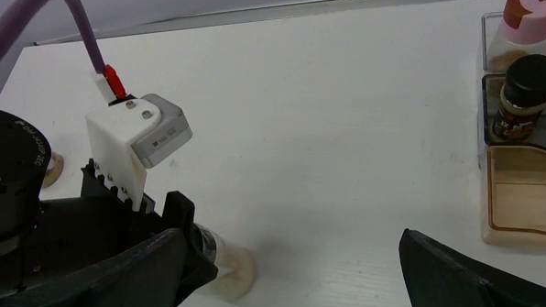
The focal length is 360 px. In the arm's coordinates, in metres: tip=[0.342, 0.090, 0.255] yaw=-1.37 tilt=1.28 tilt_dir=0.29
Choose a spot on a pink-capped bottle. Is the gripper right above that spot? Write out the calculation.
Pink-capped bottle: pixel (534, 7)
Where the gripper would land: (366, 300)
Error right in the image ≈ 0.181 m
Error up in the image ≈ 0.231 m
Image right, in the arm's axes = (cos(yaw), sin(yaw)) = (cos(-1.37), sin(-1.37)) = (0.199, -0.980)
Image up, in the arm's axes = (-sin(yaw), cos(yaw)) = (0.980, 0.199)
Move = error right * image right + error up * image up = 0.181 * (0.199, -0.980) + 0.231 * (0.980, 0.199) = (0.262, -0.131) m
New position = tip + move = (0.342, 0.090) + (0.262, -0.131) = (0.604, -0.041) m
Distance to move = sqrt(0.262^2 + (-0.131)^2) = 0.293 m
Lined up (within 0.02 m)? 0.293 >= 0.02, so no
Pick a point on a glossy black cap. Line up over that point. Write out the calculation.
Glossy black cap: pixel (534, 74)
Where the gripper would land: (366, 300)
Error right in the image ≈ 0.166 m
Error up in the image ≈ 0.164 m
Image right, in the arm's axes = (cos(yaw), sin(yaw)) = (cos(-1.37), sin(-1.37)) = (0.199, -0.980)
Image up, in the arm's axes = (-sin(yaw), cos(yaw)) = (0.980, 0.199)
Move = error right * image right + error up * image up = 0.166 * (0.199, -0.980) + 0.164 * (0.980, 0.199) = (0.194, -0.130) m
New position = tip + move = (0.342, 0.090) + (0.194, -0.130) = (0.536, -0.040) m
Distance to move = sqrt(0.194^2 + (-0.130)^2) = 0.234 m
Already lined up (within 0.02 m)? 0.234 >= 0.02, so no
